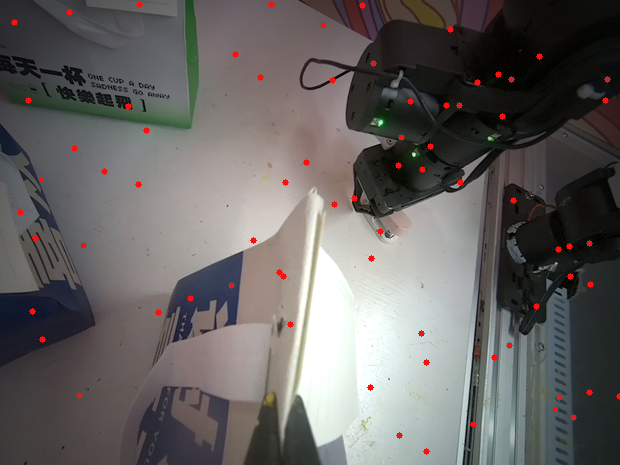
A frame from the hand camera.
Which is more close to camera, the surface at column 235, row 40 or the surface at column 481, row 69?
The surface at column 481, row 69.
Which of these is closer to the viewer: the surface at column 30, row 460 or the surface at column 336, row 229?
The surface at column 30, row 460.
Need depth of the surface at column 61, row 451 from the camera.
Approximately 24.4 cm.
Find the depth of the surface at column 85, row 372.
Approximately 26.8 cm.
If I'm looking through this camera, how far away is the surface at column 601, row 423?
Approximately 43.7 cm.
